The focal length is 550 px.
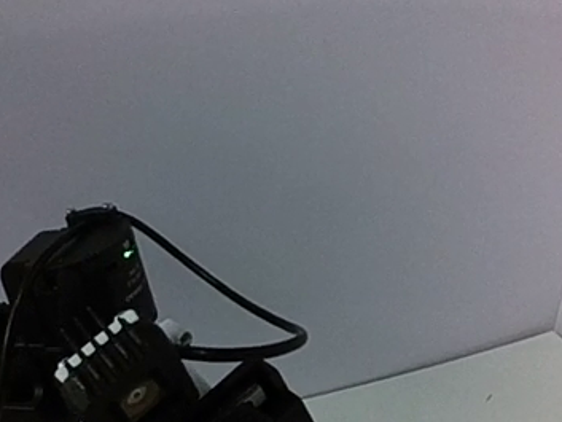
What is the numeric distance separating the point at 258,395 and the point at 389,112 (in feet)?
1.404

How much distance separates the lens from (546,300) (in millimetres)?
778

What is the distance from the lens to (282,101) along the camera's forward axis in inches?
21.58

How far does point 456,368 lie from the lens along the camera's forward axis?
2.399ft

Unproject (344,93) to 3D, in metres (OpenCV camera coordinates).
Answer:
(0.066, -0.124, 0.566)

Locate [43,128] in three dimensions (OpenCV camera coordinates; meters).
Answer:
(-0.225, -0.082, 0.486)

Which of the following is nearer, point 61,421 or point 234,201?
point 61,421

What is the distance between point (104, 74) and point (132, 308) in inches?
12.08

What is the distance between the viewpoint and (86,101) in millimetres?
491

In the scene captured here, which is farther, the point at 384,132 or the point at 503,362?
the point at 503,362

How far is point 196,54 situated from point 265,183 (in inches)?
6.02

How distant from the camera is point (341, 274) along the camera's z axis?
0.642m

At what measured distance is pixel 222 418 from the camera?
0.687 ft

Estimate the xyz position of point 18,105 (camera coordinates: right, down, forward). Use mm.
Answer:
(-246, -103, 471)

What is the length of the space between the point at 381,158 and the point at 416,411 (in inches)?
12.83

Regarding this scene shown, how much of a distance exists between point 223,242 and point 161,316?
0.108 metres

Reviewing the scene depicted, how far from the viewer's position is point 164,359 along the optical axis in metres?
0.157

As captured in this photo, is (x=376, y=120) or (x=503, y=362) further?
(x=503, y=362)

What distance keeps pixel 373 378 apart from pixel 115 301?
1.791ft

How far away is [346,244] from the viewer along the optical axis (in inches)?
24.79

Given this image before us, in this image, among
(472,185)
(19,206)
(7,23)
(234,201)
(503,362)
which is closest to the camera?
(7,23)

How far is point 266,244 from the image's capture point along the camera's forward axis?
599mm

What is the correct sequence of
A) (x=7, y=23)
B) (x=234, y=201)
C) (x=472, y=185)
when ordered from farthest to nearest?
1. (x=472, y=185)
2. (x=234, y=201)
3. (x=7, y=23)
